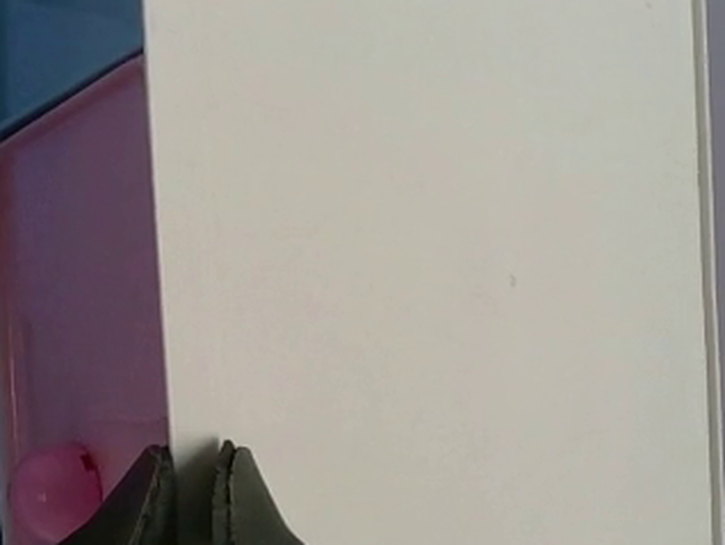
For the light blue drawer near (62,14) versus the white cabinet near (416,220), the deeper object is the white cabinet.
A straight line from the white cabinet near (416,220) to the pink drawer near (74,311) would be 3 inches long.
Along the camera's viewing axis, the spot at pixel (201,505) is 5 inches out.
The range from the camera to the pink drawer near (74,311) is 6 inches.
